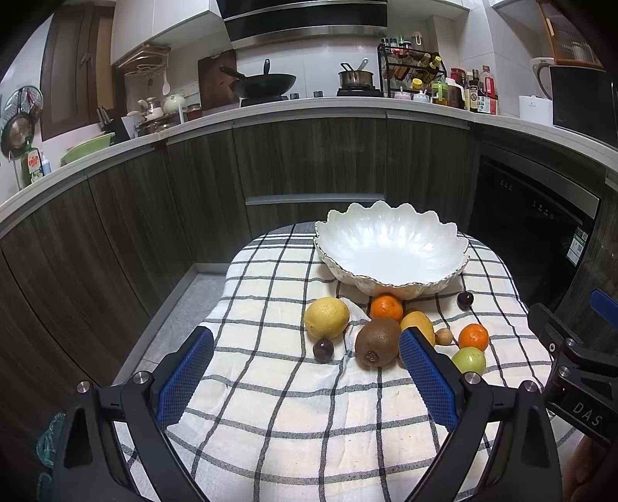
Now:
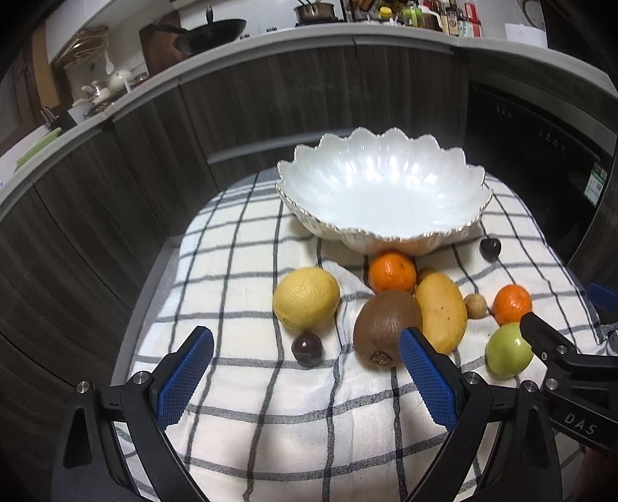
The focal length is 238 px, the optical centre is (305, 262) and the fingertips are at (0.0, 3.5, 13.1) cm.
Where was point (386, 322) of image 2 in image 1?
[376, 332]
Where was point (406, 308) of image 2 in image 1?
[392, 328]
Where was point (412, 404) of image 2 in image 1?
[390, 394]
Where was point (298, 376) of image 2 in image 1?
[314, 367]
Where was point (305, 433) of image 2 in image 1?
[314, 404]
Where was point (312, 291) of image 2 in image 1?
[332, 310]
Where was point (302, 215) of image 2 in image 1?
[330, 262]
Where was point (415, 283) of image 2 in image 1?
[401, 317]
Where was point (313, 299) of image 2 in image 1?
[333, 315]
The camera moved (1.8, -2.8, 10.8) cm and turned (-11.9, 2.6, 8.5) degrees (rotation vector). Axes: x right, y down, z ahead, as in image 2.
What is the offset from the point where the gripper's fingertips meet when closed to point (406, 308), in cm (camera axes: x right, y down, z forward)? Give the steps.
In image 1: (392, 328)
Lens distortion: small
Without the rotation = (392, 328) rotated by (11.9, -2.6, -8.5) degrees = (382, 264)
Parallax in y = 264 - 308 = -44 px
Pixels from centre = 264 - 262 = 2 px
Depth = (focal length * move down - pixels from centre * move ahead) / parallax = (238 * (-2.8) - 2 * 10.8) / (-44) = (-666.4 - 21.6) / (-44) = -688 / (-44) = 15.6 cm
Right of the camera ≈ 7.1 cm
Down from the camera ≈ 3.3 cm
From the fingertips = (right, down, depth) - fingertips = (7.1, 3.3, 15.6) - (0.0, 3.5, 13.1) = (7.1, -0.2, 2.5) cm
Would the fingertips close on that exact spot? no
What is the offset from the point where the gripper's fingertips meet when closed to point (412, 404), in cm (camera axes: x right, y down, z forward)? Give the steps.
In image 1: (390, 394)
Lens distortion: noticeable, but triangulation still works here
Without the rotation = (390, 394) rotated by (11.9, -2.6, -8.5) degrees = (385, 322)
Parallax in y = 322 - 404 = -82 px
Pixels from centre = 322 - 262 = 60 px
Depth = (focal length * move down - pixels from centre * move ahead) / parallax = (238 * (-2.8) - 60 * 10.8) / (-82) = (-666.4 - 648) / (-82) = -1314.4 / (-82) = 16.0 cm
Right of the camera ≈ 9.0 cm
Down from the camera ≈ 12.0 cm
From the fingertips = (right, down, depth) - fingertips = (9.0, 12.0, 16.0) - (0.0, 3.5, 13.1) = (9.0, 8.5, 2.9) cm
Would the fingertips close on that exact spot? no
